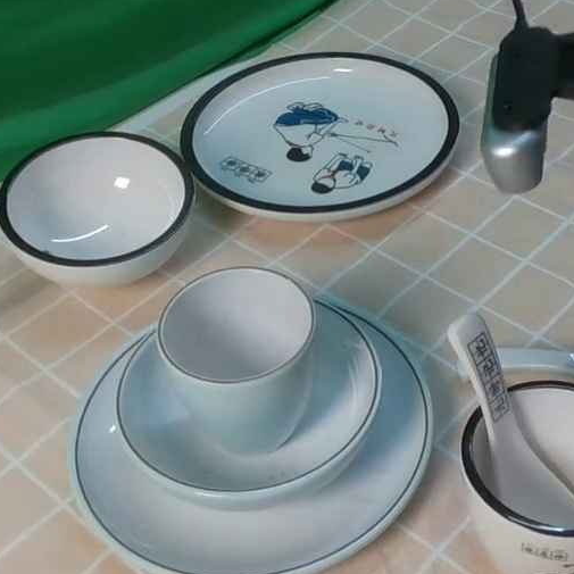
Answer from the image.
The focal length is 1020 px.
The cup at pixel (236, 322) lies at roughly 0.493 m from the camera.
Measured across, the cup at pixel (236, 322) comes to 0.067 m.
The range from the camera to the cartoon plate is 0.713 m.
